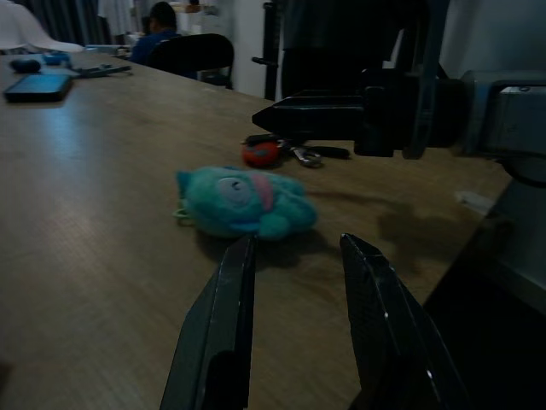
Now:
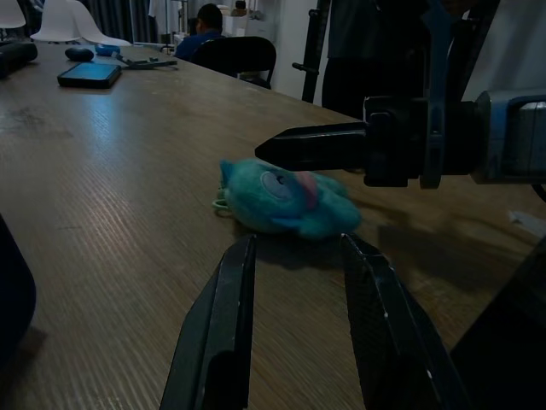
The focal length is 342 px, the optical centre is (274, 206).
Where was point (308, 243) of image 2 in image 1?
[269, 244]
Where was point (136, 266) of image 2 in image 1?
[100, 285]
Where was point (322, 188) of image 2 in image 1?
[278, 189]
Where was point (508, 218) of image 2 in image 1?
[456, 199]
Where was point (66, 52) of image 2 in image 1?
[11, 64]
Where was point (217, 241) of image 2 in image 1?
[180, 251]
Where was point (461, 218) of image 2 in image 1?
[414, 203]
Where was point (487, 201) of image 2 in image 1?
[438, 184]
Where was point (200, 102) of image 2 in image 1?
[157, 108]
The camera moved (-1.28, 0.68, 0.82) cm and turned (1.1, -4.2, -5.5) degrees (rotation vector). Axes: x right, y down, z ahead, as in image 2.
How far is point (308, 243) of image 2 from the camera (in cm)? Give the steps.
Same point in image 1: (269, 244)
Lens distortion: small
Corrected for the turn = (269, 244) rotated by (-1.1, 4.2, 5.5) degrees = (290, 251)
Disparity in x = 290 - 308 = -18 px
Pixels from centre = 290 - 274 = 16 px
Depth = (focal length · move right - pixels from centre · move ahead) / disparity = (342 · (-1.28) - 16 · 0.82) / (-18) = (-437.76 - 13.12) / (-18) = -450.88 / (-18) = 25.0 cm
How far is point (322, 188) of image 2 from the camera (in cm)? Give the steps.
Same point in image 1: (278, 189)
Lens distortion: small
Corrected for the turn = (278, 189) rotated by (-1.1, 4.2, 5.5) degrees = (304, 197)
Disparity in x = 304 - 322 = -18 px
Pixels from centre = 304 - 274 = 30 px
Depth = (focal length · move right - pixels from centre · move ahead) / disparity = (342 · (-1.28) - 30 · 0.82) / (-18) = (-437.76 - 24.6) / (-18) = -462.36 / (-18) = 25.7 cm
